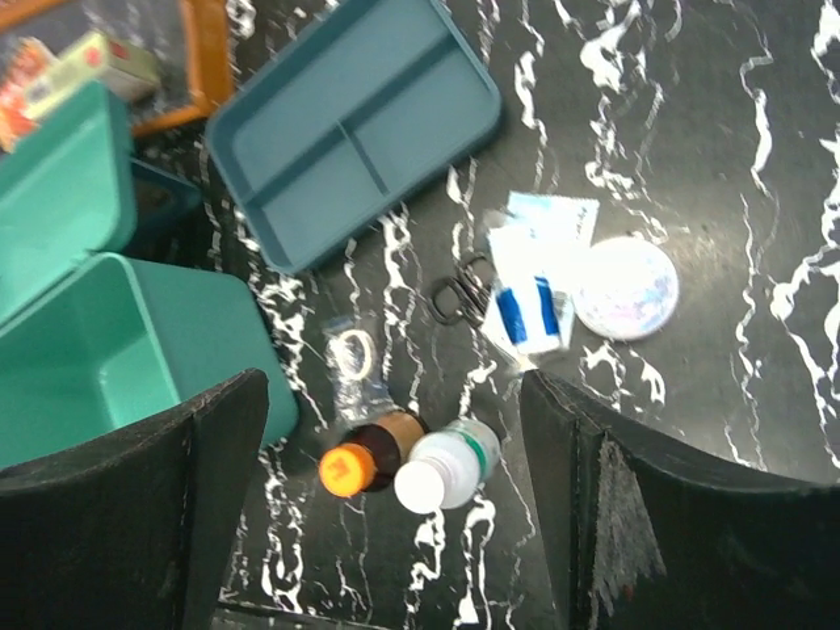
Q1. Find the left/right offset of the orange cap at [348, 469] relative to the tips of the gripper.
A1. 0.034 m left

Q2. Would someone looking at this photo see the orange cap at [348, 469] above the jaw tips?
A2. no

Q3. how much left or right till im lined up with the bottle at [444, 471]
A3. 0.022 m right

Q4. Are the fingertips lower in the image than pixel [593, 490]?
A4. no

